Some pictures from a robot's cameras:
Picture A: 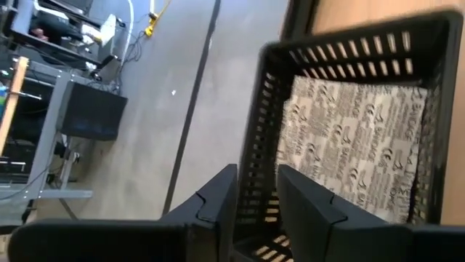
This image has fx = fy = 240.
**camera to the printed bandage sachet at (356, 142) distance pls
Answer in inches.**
6.2

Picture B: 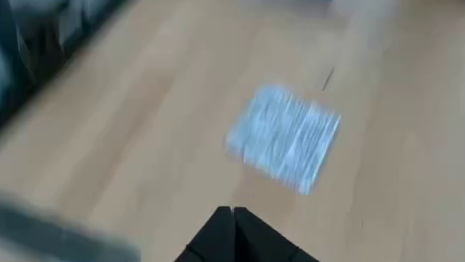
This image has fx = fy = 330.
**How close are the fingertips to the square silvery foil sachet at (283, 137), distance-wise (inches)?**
8.0

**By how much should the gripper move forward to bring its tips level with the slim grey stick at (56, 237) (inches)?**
4.1

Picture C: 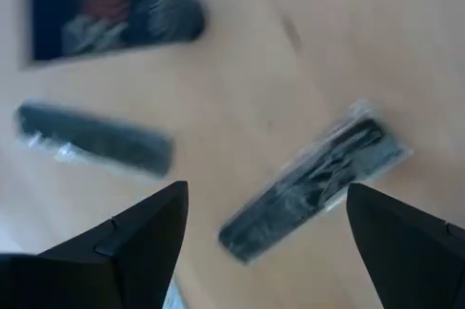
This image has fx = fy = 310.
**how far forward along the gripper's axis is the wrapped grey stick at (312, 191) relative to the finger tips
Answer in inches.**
2.5

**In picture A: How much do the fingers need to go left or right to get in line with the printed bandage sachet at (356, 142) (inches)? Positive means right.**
+2.9

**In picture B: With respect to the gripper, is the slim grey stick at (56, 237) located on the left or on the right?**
left

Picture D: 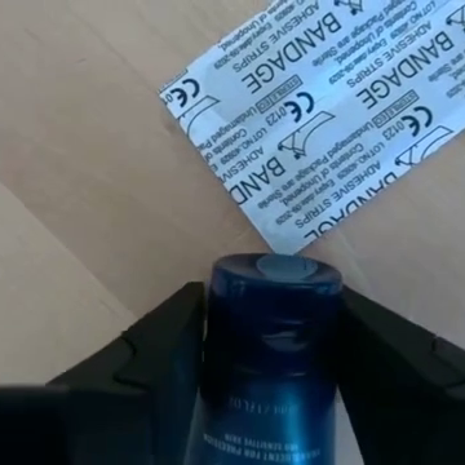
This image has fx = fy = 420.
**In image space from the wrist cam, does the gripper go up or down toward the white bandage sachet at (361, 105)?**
up

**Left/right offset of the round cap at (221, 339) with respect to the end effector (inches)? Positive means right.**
-0.5

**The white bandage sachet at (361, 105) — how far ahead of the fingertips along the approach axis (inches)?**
0.7

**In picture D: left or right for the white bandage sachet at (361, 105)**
right

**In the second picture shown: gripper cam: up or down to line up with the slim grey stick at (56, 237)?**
down

